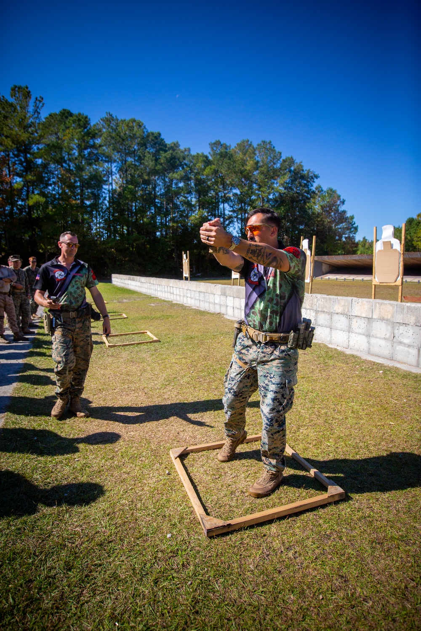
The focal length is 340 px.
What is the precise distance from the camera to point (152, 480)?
2867mm

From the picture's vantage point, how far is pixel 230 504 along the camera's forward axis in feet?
8.43

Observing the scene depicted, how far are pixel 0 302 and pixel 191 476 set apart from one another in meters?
7.08

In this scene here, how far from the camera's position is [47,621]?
175 centimetres

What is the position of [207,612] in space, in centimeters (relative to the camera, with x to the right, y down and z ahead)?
(-1, 158, 178)

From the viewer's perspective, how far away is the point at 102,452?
3336mm

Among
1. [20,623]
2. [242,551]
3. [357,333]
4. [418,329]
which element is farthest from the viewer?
[357,333]

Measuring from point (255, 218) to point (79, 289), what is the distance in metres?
2.37

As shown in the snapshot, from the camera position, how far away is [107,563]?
205 centimetres

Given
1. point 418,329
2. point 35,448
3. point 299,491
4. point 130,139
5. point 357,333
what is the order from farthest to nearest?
point 130,139 → point 357,333 → point 418,329 → point 35,448 → point 299,491

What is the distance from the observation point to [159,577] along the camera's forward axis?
6.44ft

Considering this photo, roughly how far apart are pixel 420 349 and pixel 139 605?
219 inches

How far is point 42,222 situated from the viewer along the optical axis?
118 feet

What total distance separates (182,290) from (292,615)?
14.4m

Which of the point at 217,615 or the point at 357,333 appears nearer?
the point at 217,615

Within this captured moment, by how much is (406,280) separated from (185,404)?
23.6 metres

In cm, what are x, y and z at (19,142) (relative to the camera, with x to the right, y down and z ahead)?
(-1955, -1769, 3438)

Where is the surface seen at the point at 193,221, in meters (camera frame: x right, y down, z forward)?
(-2.27, -12.84, 45.81)

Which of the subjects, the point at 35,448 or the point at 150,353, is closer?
the point at 35,448

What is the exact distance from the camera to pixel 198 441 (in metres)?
3.57

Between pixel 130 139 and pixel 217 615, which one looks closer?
pixel 217 615

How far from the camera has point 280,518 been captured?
2428 millimetres

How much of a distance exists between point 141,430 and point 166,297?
568 inches
